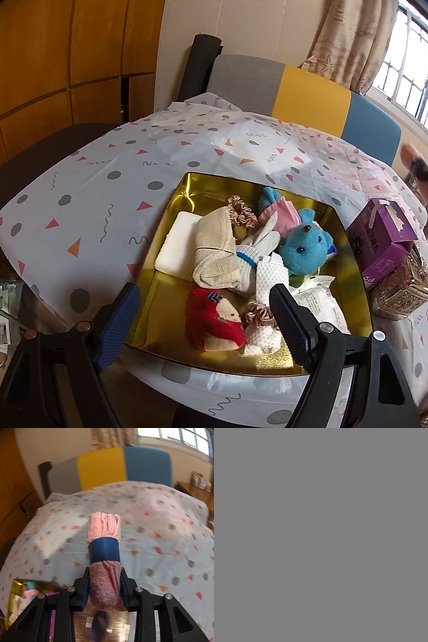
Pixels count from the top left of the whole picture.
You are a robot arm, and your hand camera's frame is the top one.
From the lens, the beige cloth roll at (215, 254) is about 201 mm away.
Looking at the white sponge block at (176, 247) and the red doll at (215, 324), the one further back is the white sponge block.
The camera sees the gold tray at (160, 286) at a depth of 226 mm.
